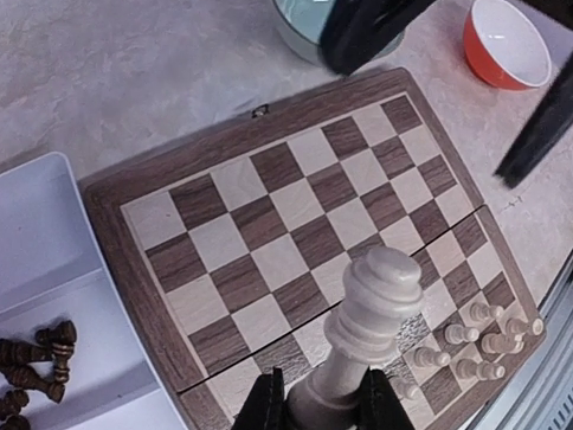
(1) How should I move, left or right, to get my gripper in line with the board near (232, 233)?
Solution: Left, I think.
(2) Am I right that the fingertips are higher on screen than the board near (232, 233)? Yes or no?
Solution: No.
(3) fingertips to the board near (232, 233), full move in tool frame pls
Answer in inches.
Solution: It's 2.1in left, 2.4in down and 6.5in forward in the gripper's frame.
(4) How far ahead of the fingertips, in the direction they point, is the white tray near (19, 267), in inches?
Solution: That'd be 4.8in.
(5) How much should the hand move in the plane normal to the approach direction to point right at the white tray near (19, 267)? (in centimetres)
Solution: Shift 20.1cm left and 6.7cm down.
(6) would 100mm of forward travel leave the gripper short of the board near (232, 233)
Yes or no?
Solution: yes
